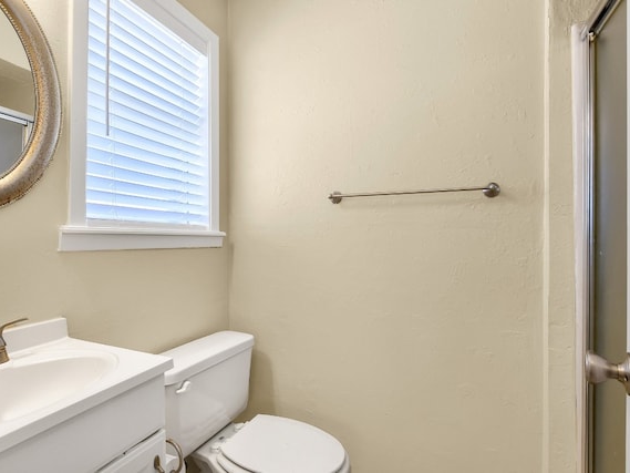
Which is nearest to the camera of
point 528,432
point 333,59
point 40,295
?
point 40,295

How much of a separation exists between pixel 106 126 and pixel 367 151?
0.95 metres

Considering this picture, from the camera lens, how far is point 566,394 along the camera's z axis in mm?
1209

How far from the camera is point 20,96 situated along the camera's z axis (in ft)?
3.30

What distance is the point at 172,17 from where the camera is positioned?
147cm

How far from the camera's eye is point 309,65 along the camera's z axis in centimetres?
161

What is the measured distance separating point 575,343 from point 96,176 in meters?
1.65

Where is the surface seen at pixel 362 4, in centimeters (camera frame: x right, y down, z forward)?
(20, -96, 152)

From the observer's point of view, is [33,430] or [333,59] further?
[333,59]

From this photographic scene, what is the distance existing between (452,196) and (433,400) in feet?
2.55

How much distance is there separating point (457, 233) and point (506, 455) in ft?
2.64

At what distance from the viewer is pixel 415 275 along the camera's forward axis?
1.43 m

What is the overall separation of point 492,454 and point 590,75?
1.29 m

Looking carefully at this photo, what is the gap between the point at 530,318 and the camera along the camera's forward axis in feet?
4.20

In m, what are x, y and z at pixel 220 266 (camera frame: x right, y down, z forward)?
(-0.45, 0.14, 1.74)

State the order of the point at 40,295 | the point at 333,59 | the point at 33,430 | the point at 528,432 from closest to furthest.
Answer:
the point at 33,430 → the point at 40,295 → the point at 528,432 → the point at 333,59

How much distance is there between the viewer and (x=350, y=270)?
154 cm

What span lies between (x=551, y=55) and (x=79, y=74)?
59.7 inches

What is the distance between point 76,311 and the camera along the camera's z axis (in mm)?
1131

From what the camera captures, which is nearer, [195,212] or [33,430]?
[33,430]

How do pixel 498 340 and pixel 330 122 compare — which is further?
pixel 330 122

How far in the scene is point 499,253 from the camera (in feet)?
4.30

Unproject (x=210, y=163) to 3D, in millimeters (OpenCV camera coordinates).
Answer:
(-476, -335, 1681)
